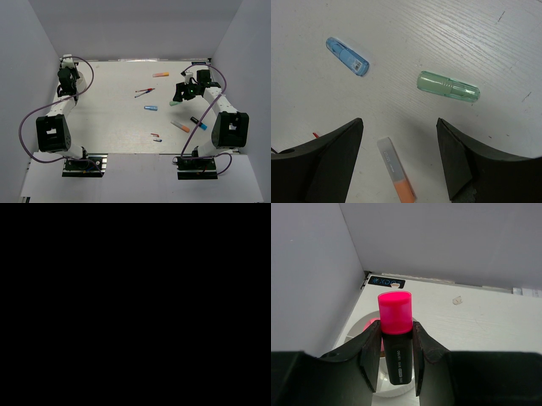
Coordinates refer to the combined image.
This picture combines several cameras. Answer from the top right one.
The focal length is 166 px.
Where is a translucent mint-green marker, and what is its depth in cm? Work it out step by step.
Pixel: (448, 86)
Edges: (417, 78), (479, 96)
Apparent span = sqrt((479 - 417)**2 + (96 - 78)**2) = 65 px
Physical span ~ 8.6 cm
Depth = focal length * physical span / apparent span = 166 * 8.6 / 65 = 22.0 cm
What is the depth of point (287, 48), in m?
0.31
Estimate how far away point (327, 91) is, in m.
0.30
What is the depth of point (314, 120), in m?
0.33
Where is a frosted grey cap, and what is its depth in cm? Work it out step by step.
Pixel: (396, 169)
Edges: (382, 139), (399, 181)
Apparent span = sqrt((399 - 382)**2 + (181 - 139)**2) = 45 px
Physical span ~ 7.3 cm
Depth = focal length * physical span / apparent span = 166 * 7.3 / 45 = 26.9 cm
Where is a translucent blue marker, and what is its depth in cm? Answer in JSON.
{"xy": [347, 62], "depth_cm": 26.3}
